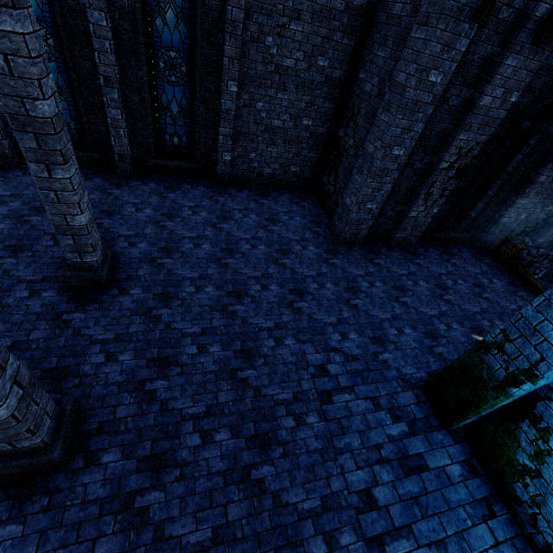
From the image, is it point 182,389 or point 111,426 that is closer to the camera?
point 111,426

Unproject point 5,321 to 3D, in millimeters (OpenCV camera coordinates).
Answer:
(-4654, 779, 4750)

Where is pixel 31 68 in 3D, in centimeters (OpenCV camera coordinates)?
(-279, -237, 315)

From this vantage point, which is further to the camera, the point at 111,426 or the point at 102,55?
the point at 102,55

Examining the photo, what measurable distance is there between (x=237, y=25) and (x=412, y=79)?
447cm

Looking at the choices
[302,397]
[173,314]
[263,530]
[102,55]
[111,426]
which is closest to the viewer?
[263,530]

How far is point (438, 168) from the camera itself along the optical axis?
7.29 m

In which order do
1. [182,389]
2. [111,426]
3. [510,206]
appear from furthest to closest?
[510,206] > [182,389] > [111,426]

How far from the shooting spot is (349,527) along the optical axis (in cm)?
376

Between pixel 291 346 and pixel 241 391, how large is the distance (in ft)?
4.45

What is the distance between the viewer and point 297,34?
7.22 meters

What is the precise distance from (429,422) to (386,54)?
8.27m

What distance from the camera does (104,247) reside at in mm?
6430

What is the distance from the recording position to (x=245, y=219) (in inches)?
333

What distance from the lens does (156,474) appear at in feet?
12.2

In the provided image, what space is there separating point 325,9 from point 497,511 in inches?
431

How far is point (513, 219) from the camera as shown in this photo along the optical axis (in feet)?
31.2

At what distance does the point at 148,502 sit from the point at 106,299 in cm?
356

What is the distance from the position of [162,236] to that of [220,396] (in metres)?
4.41

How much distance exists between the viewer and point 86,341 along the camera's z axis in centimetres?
480

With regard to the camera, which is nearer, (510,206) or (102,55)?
(102,55)

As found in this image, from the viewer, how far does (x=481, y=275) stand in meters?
9.00

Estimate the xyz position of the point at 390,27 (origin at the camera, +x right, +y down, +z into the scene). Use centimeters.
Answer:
(271, -594, 659)
